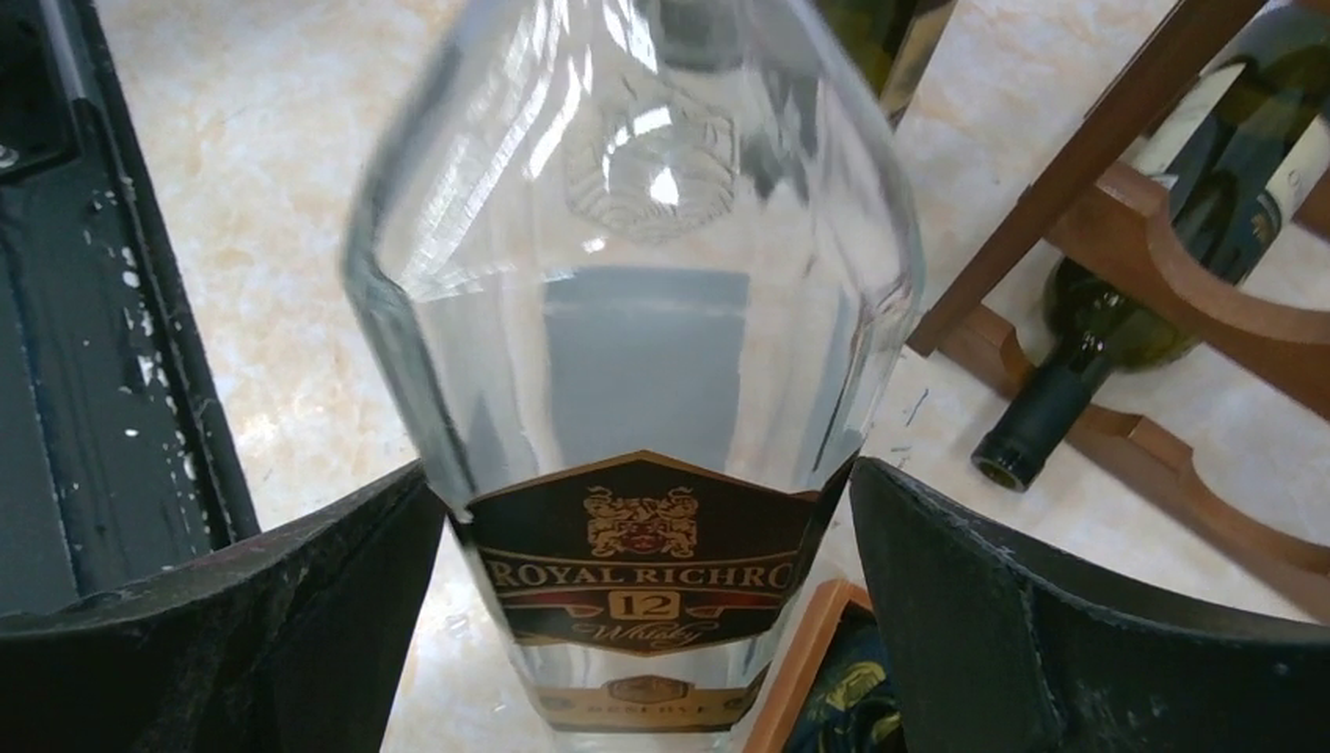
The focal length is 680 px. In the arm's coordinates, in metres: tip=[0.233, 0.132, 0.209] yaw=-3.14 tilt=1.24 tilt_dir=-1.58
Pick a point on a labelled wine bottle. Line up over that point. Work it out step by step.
Labelled wine bottle: pixel (1235, 152)
Where the gripper would land: (644, 569)
Gap right in the image ~ 0.278 m
Gap up in the image ~ 0.182 m
Image right, in the arm's axes = (cos(yaw), sin(yaw)) = (cos(-3.14), sin(-3.14)) = (-1.000, -0.002)
Image up, in the arm's axes = (-sin(yaw), cos(yaw)) = (0.002, -1.000)
Move = gap right * image right + gap up * image up = 0.278 * (-1.000, -0.002) + 0.182 * (0.002, -1.000) = (-0.278, -0.183) m
Target = tip + move = (0.233, 0.132) + (-0.278, -0.183) = (-0.045, -0.051) m
Length of the move = sqrt((-0.278)**2 + (-0.183)**2) = 0.333 m
Lined up to begin with (within 0.02 m)? 0.333 >= 0.02, so no
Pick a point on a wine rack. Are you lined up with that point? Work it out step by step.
Wine rack: pixel (1092, 207)
Where the gripper would land: (644, 569)
Gap right in the image ~ 0.155 m
Gap up in the image ~ 0.108 m
Image right, in the arm's axes = (cos(yaw), sin(yaw)) = (cos(-3.14), sin(-3.14)) = (-1.000, -0.002)
Image up, in the arm's axes = (-sin(yaw), cos(yaw)) = (0.002, -1.000)
Move = gap right * image right + gap up * image up = 0.155 * (-1.000, -0.002) + 0.108 * (0.002, -1.000) = (-0.155, -0.108) m
Target = tip + move = (0.233, 0.132) + (-0.155, -0.108) = (0.078, 0.024) m
Length of the move = sqrt((-0.155)**2 + (-0.108)**2) = 0.189 m
Lined up (within 0.02 m)? 0.189 >= 0.02, so no
